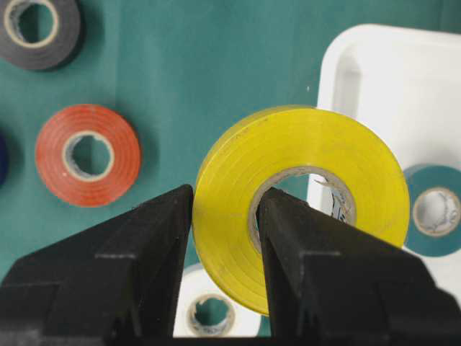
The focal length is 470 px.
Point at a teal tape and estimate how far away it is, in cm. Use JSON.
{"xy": [426, 239], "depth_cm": 35.2}
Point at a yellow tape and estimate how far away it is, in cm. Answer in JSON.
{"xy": [277, 140], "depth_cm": 14.4}
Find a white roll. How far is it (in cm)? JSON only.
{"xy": [242, 322], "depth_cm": 35.7}
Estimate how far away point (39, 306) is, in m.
0.08
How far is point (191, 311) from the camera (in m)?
0.35
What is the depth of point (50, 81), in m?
0.34
